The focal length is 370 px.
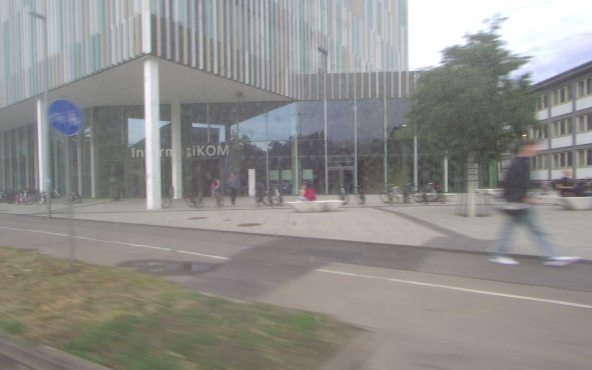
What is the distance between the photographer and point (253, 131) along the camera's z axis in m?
31.6

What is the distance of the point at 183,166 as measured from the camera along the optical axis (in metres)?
32.7

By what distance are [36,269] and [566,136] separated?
45694mm

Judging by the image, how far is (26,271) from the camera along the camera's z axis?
6.18m

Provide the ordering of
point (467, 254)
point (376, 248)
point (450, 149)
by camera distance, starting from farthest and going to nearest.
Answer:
point (450, 149), point (376, 248), point (467, 254)

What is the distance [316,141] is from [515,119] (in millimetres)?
20993

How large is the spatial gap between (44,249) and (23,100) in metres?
26.9

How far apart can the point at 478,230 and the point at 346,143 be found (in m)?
22.7

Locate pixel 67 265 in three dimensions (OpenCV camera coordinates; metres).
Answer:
(-4.06, 1.38, 6.37)

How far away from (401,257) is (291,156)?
2528 centimetres

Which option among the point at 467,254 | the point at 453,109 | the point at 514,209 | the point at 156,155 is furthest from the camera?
the point at 156,155

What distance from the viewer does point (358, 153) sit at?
103ft

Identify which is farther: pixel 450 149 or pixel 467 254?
pixel 450 149

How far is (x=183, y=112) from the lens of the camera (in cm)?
3260

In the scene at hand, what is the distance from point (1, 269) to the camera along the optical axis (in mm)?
6313

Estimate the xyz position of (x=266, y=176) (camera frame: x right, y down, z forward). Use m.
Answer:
(-2.51, -0.73, 31.42)

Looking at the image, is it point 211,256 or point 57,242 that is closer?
point 211,256

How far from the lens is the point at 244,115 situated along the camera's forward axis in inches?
1456

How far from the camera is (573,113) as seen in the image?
122 ft

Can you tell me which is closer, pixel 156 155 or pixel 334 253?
pixel 334 253

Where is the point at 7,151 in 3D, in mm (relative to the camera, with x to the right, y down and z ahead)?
(-35585, -3978, 43899)

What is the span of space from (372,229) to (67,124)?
7420 mm

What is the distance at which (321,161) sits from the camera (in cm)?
3154
